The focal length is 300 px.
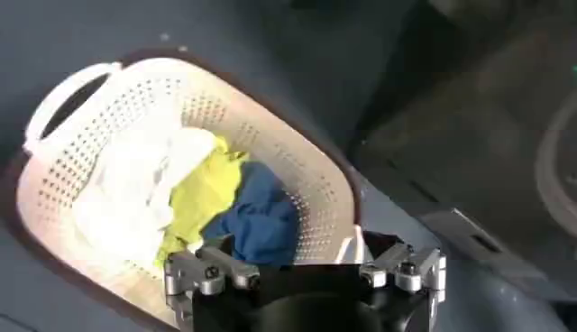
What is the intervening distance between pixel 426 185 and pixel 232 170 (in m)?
0.403

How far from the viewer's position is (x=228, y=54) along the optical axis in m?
0.755

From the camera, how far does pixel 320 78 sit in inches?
31.64

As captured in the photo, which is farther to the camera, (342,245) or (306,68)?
(306,68)

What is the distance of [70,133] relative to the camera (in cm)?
38.7

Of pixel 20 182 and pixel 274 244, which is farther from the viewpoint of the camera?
pixel 274 244

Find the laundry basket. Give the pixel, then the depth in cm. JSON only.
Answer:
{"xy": [297, 166], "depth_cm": 49.4}

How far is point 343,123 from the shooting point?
77.4 cm

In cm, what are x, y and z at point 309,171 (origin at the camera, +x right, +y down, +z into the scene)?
(3.7, 0.9, 48.1)

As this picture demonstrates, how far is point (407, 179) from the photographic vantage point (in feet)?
2.110

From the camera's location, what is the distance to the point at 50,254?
13.37 inches

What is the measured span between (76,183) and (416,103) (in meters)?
0.571

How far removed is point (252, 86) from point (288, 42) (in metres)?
0.184

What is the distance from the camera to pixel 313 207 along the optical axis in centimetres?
50.9

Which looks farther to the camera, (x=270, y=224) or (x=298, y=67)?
(x=298, y=67)

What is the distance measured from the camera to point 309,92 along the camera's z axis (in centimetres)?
77.8

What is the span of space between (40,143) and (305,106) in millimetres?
547

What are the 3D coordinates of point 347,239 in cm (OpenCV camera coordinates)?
(9.0, 10.8, 43.9)
